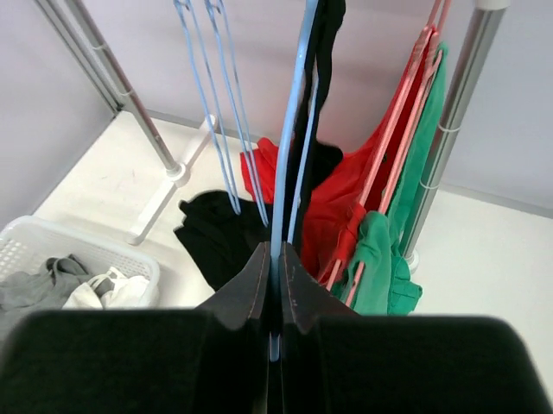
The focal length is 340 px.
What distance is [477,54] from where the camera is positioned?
0.26 metres

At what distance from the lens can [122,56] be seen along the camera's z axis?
2.596 ft

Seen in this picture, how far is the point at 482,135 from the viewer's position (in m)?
0.58

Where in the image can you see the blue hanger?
[282,148]

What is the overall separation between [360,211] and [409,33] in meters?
0.35

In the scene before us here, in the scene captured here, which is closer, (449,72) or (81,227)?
(449,72)

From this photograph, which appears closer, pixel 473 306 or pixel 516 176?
pixel 473 306

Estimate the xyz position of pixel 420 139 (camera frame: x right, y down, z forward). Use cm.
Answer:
(18.8, -9.5, 44.1)

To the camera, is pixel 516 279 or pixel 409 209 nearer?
pixel 409 209

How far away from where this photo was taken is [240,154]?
2.634 feet

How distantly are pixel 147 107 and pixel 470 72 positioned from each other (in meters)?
0.85

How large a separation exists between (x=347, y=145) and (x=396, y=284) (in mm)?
334

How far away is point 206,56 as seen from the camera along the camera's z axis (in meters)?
0.68

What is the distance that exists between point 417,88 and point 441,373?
47.9cm

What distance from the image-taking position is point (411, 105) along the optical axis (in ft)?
1.43

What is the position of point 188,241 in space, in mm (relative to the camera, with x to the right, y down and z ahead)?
(-181, 61, 690)

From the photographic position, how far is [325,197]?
0.65 m

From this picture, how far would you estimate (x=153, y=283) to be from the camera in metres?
0.55
